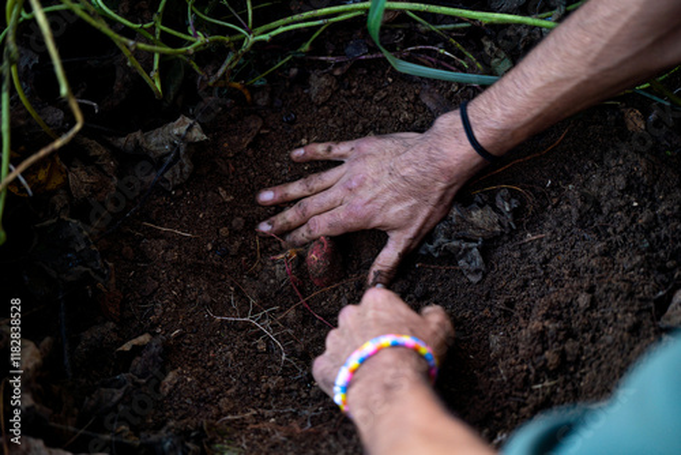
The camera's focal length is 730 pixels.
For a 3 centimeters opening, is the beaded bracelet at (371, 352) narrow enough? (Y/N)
N
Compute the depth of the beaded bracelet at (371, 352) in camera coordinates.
Roughly 52.8 centimeters from the viewpoint.
